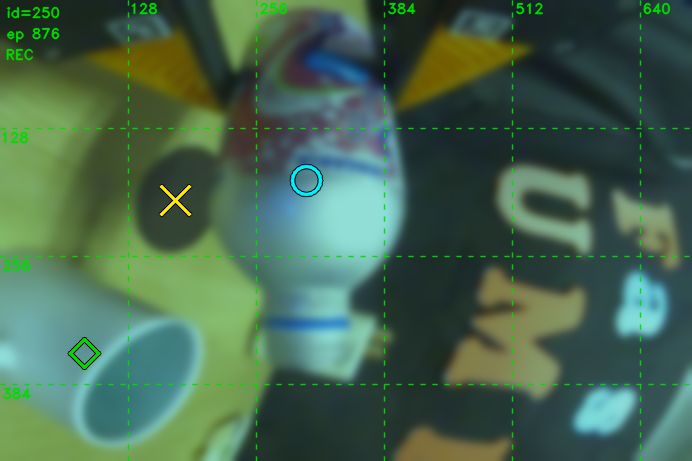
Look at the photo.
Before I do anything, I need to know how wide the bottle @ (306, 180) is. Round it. Close to 6 cm.
